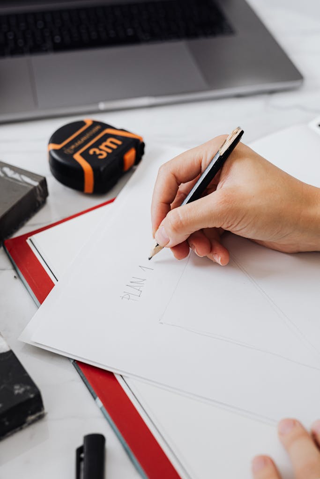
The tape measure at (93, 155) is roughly 2.2 inches across.
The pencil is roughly 0.3 inches across.
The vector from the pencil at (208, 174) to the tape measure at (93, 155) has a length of 4.2 inches.
